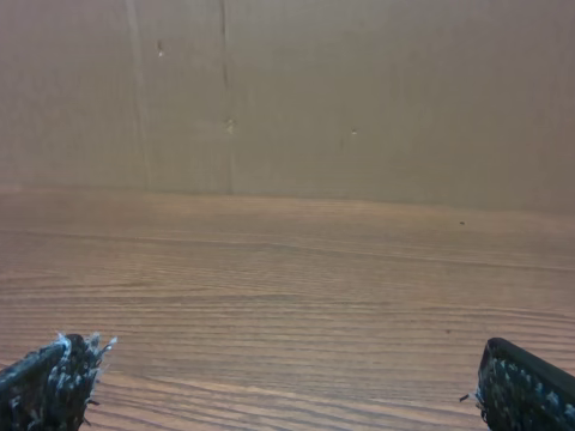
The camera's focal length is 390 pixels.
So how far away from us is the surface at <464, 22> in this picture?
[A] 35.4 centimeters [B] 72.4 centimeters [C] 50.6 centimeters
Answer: C
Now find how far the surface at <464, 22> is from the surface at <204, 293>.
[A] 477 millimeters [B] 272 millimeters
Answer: A
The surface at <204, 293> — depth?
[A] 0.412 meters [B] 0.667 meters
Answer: A
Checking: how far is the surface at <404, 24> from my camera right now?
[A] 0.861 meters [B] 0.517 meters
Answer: B
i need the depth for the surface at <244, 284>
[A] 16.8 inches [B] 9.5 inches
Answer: A
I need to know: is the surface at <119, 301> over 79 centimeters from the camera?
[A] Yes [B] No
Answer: B
